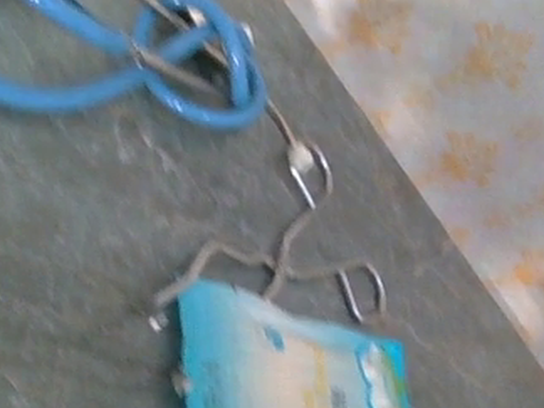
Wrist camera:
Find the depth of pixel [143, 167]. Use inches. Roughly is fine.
Somewhere near 12in.
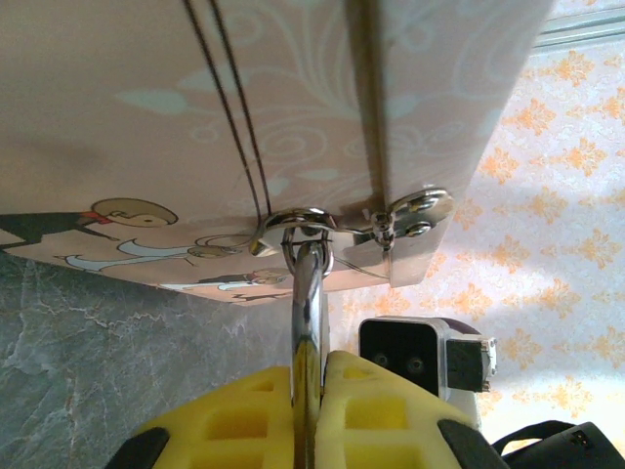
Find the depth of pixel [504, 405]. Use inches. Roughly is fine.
Somewhere near 23in.
